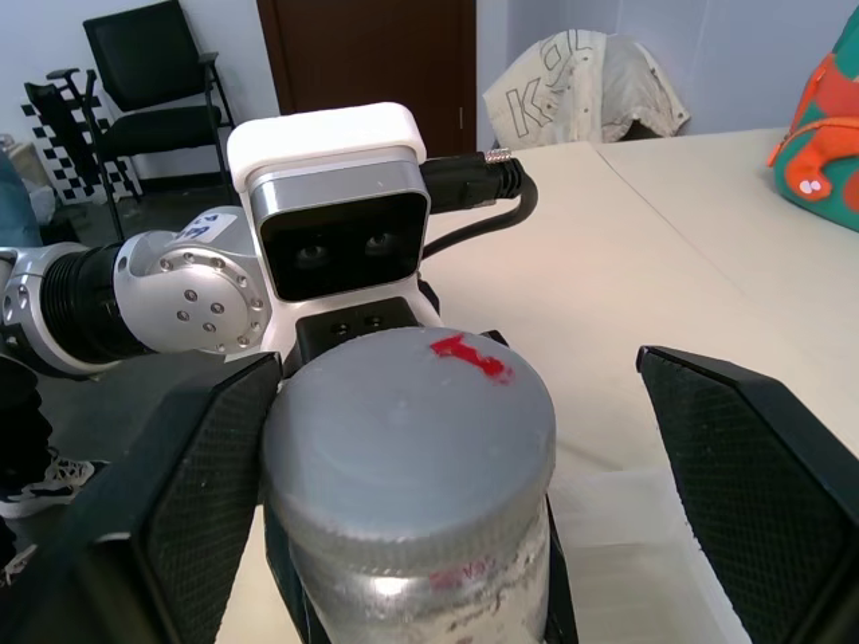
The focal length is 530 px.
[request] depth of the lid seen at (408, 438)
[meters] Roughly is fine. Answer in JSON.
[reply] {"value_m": 0.08}
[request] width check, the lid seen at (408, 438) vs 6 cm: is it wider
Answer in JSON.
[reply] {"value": false}
